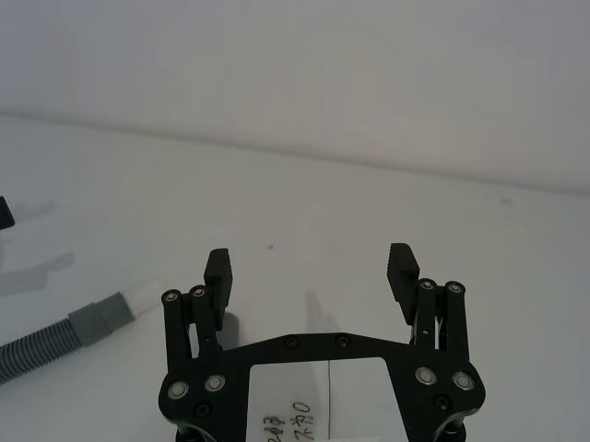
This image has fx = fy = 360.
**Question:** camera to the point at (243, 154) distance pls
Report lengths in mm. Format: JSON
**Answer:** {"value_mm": 450}

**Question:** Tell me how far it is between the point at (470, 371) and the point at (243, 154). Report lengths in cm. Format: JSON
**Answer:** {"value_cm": 38.4}

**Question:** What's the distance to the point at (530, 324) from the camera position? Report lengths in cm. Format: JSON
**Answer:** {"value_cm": 28.4}

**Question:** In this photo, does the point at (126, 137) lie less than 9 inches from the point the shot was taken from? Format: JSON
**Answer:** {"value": false}

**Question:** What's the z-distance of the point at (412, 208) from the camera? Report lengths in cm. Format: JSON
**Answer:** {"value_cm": 38.4}

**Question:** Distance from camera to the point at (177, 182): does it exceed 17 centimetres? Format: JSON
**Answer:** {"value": true}

